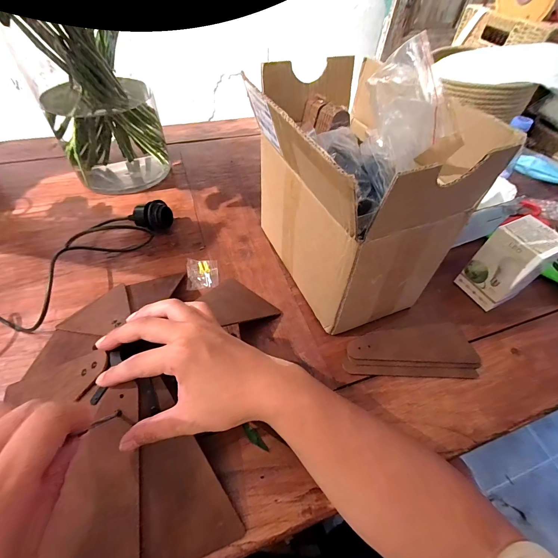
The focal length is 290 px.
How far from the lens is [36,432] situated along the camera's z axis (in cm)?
15.6

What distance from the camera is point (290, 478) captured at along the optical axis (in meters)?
0.306

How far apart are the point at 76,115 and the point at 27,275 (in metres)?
0.306

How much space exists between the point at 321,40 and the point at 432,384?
1385 millimetres

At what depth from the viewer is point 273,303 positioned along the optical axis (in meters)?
0.445

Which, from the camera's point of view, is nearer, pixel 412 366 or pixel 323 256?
pixel 323 256

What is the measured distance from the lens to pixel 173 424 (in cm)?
24.3

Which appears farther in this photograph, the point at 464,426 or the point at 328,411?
the point at 464,426

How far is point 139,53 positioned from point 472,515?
1669mm

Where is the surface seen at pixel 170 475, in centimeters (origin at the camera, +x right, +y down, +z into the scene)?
(-9.8, 17.8, 26.6)

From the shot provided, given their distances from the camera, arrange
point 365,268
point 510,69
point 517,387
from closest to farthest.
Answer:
point 365,268, point 517,387, point 510,69

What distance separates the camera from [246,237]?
53.5 centimetres

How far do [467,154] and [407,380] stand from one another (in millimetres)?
274

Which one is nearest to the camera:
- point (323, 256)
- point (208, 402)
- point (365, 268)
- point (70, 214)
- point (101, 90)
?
point (208, 402)

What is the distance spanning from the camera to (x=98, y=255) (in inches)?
19.53

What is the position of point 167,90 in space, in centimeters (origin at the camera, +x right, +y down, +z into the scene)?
(-47.2, -79.5, 124.2)

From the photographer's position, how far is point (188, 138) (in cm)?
75.2

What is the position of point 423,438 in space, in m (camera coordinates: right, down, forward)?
(0.166, 0.184, 0.339)

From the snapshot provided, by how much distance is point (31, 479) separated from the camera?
0.149m

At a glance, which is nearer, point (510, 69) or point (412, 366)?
point (412, 366)

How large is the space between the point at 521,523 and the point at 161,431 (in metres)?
1.190

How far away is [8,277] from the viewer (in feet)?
1.508

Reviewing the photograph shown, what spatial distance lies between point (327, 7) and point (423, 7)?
1.162ft
